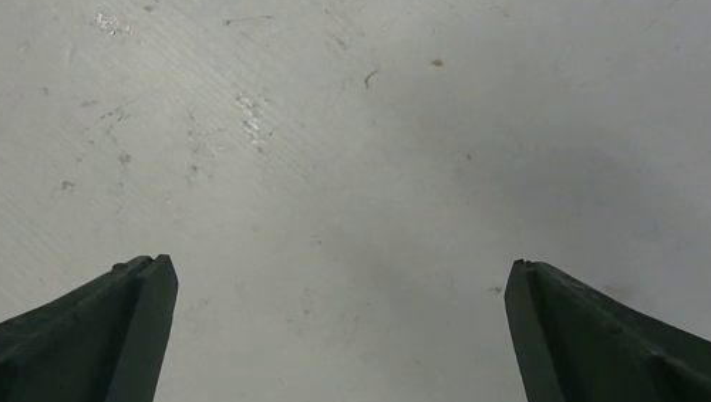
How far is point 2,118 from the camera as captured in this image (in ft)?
0.956

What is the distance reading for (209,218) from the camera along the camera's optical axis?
293 mm

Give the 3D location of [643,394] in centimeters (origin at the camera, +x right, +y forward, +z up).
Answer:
(3.9, 8.4, -2.6)

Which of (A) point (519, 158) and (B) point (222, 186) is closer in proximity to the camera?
(A) point (519, 158)

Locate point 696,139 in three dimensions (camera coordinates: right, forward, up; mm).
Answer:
(142, 255, 25)

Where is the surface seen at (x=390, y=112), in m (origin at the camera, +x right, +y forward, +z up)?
(0.015, 0.268, 0.038)

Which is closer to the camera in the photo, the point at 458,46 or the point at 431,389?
the point at 458,46

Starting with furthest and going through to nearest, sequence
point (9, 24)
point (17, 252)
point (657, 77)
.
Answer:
1. point (17, 252)
2. point (9, 24)
3. point (657, 77)

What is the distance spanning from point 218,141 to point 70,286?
0.373ft

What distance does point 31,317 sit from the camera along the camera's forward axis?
10.2 centimetres

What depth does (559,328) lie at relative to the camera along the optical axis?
115mm

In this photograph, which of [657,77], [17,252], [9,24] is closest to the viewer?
[657,77]

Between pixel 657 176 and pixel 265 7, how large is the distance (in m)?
0.182

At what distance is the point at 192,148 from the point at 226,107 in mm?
26

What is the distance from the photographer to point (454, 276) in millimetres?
286

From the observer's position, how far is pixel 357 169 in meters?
0.277

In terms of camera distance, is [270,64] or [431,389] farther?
[431,389]

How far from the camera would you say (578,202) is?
26.9 centimetres

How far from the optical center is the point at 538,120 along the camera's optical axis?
26.1 centimetres

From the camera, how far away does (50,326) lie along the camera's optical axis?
9.6 centimetres

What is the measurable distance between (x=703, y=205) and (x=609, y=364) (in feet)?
0.664

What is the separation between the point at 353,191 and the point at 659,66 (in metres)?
0.137

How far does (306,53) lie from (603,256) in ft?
0.520
